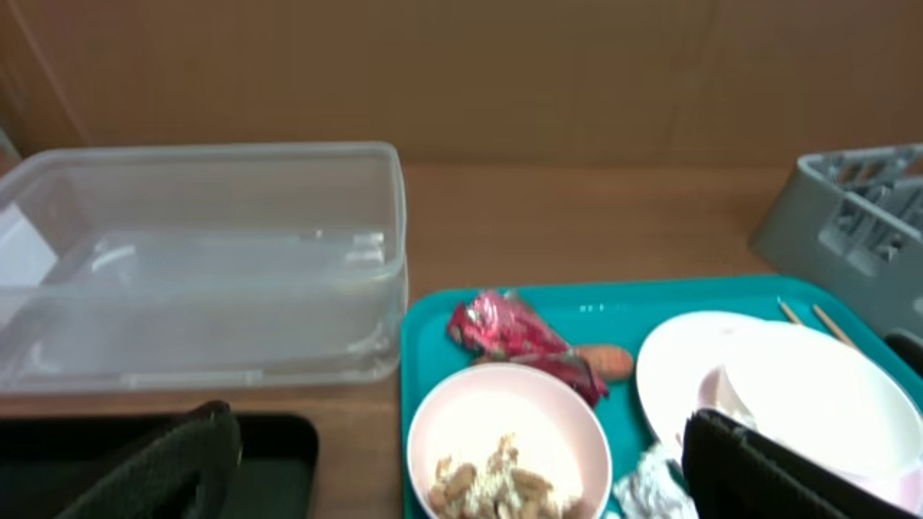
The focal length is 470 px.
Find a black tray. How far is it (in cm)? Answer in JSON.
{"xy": [49, 446], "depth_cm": 29.7}
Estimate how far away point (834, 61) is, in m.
0.59
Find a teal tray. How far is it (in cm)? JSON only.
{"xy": [597, 315], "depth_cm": 42.7}
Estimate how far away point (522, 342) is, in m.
0.35
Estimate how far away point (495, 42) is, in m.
0.54
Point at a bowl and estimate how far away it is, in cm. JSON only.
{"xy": [498, 401], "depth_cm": 32.5}
